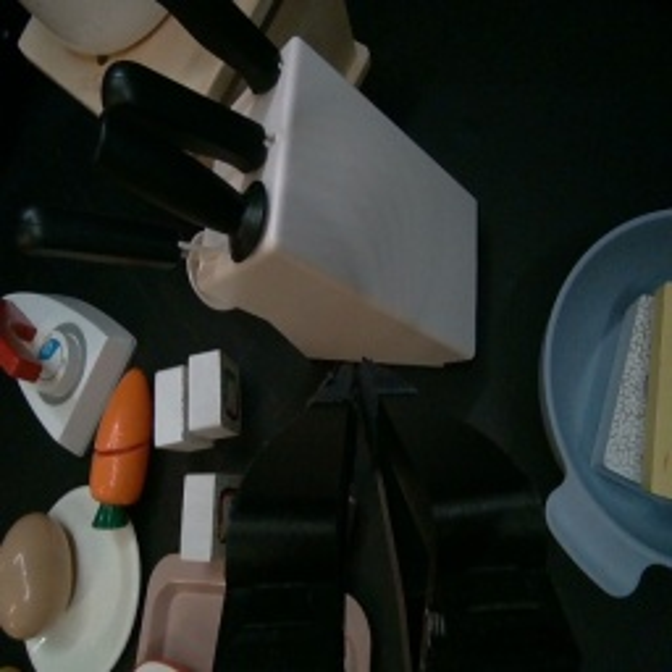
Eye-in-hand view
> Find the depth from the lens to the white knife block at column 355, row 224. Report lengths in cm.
Roughly 18.8 cm.
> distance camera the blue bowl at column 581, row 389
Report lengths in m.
Roughly 0.238 m.
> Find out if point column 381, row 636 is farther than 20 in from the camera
Nope.
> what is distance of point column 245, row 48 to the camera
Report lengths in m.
0.165 m from the camera.
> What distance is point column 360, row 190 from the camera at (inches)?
7.6 in, roughly.
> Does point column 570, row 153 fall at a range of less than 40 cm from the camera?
Yep.
